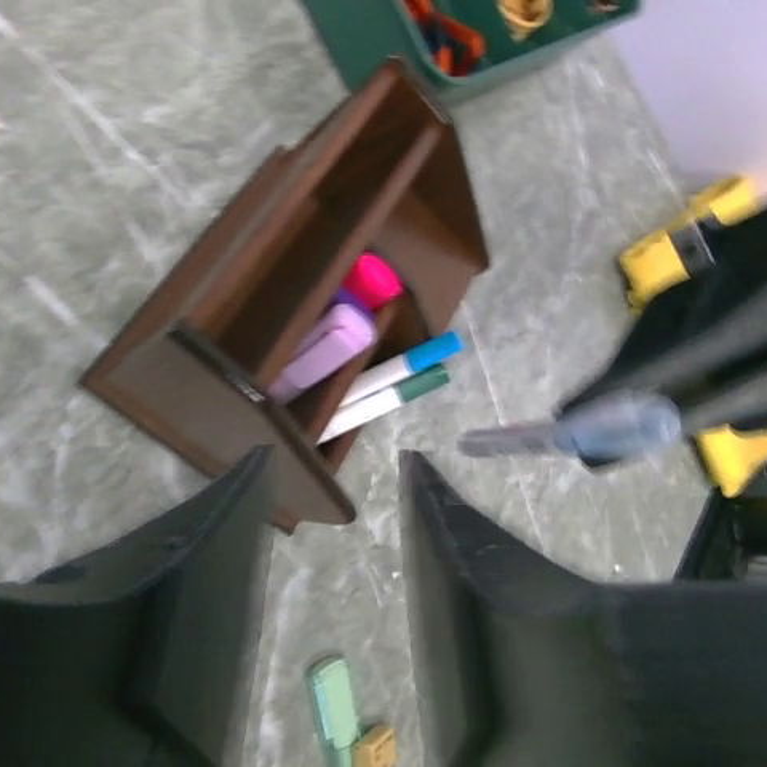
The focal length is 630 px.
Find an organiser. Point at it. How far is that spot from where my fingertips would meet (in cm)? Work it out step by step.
Where the fingertips would meet: at (337, 462), depth ≈ 14.9 cm
Organiser: at (387, 206), depth ≈ 29.2 cm
Ahead = object depth − fingertip depth = 29.2 − 14.9 = 14.3 cm
Right of the fingertips ≈ 1.8 cm
Down from the fingertips ≈ -10.2 cm
Distance = √(ahead² + right² + down²) = √(14.3² + 1.8² + (-10.2)²) = 17.7 cm
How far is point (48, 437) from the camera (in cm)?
31.6
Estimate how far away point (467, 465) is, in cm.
47.0
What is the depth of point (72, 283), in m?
0.33
